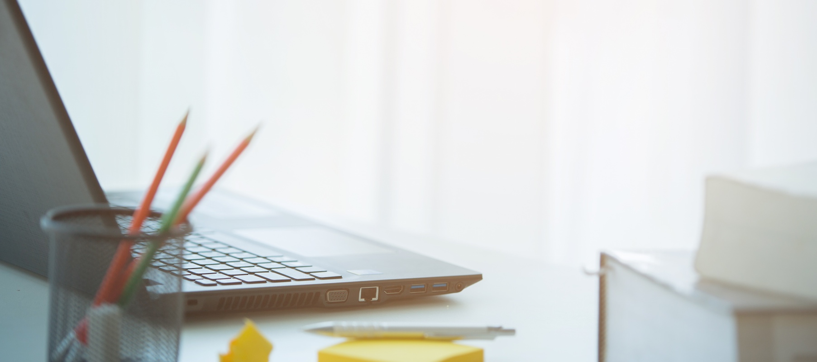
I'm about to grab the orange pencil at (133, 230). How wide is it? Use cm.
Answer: roughly 0.6 cm
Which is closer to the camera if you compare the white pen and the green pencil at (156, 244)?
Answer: The nearer one is the green pencil.
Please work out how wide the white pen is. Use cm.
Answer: Just about 0.9 cm.
